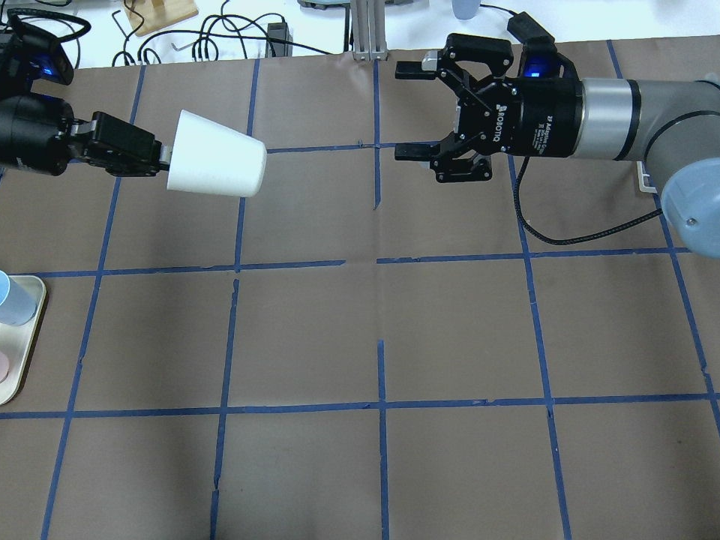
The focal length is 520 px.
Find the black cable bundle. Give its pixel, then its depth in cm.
(224, 16), 124.7 cm
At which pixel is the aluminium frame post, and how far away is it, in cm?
(368, 16), 97.0 cm
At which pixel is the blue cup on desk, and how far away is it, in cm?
(464, 10), 118.7 cm
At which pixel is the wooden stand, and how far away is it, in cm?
(156, 14), 125.8 cm
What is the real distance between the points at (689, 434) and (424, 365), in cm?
38.5
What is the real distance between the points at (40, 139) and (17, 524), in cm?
58.7
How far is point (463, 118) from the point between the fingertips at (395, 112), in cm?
6.8
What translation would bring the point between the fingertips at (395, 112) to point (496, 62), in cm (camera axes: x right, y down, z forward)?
8.5, -2.6, -6.2
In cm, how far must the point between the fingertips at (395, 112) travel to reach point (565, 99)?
15.9
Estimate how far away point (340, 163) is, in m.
0.972
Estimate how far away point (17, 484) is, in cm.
76.6
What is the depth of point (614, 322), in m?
0.823
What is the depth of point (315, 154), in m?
0.987
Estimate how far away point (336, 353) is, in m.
0.825
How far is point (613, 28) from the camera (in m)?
1.173
